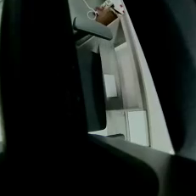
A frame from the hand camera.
Prompt: For the spot at x=106, y=11 and the spot at x=145, y=142, which is farther from the camera?
Response: spot at x=106, y=11

Prompt: Which is farther away in this picture, the spot at x=121, y=116 or the spot at x=110, y=92?
Response: spot at x=110, y=92

Prompt: Which one's nearer, the spot at x=129, y=95 or the spot at x=109, y=119?
Response: spot at x=109, y=119

Prompt: The spot at x=121, y=116 is how far from the spot at x=110, y=19 in centimeters?
Response: 89

Prompt: In this picture, how far from the camera is the spot at x=110, y=19 in centimeters?
Response: 110

